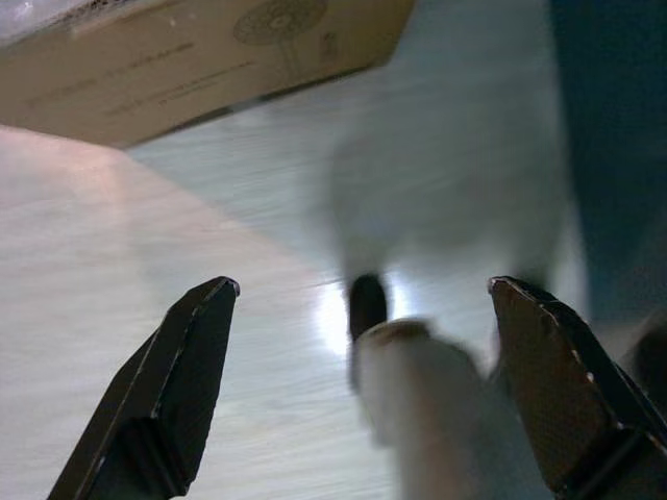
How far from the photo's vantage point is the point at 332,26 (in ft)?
1.26

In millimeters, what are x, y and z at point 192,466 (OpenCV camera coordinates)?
(-27, 41, 78)

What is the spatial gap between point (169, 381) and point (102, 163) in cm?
63.1

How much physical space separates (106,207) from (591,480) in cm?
66.2

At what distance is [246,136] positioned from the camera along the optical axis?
1.952 ft

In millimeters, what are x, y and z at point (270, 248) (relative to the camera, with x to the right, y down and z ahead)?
(-97, 1, 613)

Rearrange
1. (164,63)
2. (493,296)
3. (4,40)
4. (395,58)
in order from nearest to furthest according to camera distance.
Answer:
(493,296) < (4,40) < (164,63) < (395,58)

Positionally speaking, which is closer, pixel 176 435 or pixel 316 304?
pixel 176 435

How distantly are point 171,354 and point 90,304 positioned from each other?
0.64 m

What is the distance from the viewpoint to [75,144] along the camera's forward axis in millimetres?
599

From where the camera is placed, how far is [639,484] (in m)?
0.07

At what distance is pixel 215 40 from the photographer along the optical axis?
13.15 inches

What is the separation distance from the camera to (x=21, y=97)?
31.7 centimetres

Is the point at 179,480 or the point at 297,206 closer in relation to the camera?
the point at 179,480

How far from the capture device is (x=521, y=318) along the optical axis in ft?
0.31

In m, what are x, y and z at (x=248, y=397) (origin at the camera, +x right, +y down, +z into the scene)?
(-0.133, 0.223, 0.627)

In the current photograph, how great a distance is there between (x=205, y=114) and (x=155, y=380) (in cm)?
57.7

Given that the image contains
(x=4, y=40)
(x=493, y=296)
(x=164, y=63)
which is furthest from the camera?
(x=164, y=63)

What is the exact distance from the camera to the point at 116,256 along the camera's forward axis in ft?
2.00

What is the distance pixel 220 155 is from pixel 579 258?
0.54 meters

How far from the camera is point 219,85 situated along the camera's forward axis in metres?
0.45

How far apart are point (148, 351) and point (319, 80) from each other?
1.837 feet

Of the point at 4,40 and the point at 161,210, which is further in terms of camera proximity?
the point at 161,210
